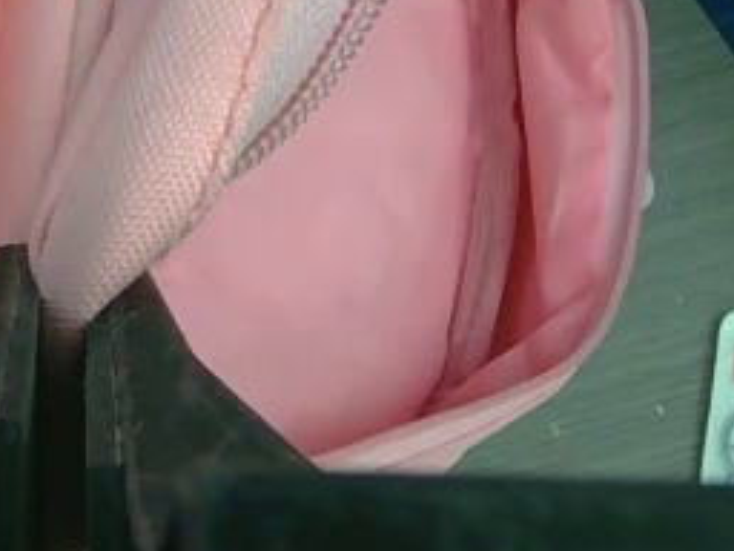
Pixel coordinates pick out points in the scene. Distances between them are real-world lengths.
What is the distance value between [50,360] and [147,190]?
0.019m

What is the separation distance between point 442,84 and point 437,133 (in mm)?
16

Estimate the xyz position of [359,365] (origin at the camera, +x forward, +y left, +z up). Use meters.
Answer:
(0.364, 0.004, -0.025)

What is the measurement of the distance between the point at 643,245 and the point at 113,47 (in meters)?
0.319

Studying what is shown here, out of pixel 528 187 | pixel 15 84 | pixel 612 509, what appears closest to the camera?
pixel 612 509

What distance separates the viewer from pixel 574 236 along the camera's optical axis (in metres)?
0.369

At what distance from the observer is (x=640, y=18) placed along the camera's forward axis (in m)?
0.371

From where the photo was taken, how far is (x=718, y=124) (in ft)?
1.472

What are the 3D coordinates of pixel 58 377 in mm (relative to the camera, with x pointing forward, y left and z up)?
(120, 30, -10)

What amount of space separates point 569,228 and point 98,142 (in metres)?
0.257

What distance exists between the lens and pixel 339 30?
0.129 meters

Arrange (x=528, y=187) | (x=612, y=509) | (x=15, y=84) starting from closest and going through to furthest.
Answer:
(x=612, y=509) → (x=15, y=84) → (x=528, y=187)

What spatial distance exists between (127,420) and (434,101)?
30.1 cm

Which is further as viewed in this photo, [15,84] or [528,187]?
[528,187]

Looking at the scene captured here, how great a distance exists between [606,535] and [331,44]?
0.319ft

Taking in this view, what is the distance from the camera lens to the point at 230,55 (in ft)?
0.404

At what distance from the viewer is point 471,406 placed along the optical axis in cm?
34.5

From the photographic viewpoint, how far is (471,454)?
403 millimetres

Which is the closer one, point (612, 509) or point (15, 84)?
point (612, 509)

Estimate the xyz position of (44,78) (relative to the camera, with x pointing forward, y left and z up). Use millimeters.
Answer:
(155, 41, 25)

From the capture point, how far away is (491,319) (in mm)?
383

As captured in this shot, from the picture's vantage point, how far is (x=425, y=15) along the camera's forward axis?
1.267 feet

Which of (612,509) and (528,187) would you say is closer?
(612,509)
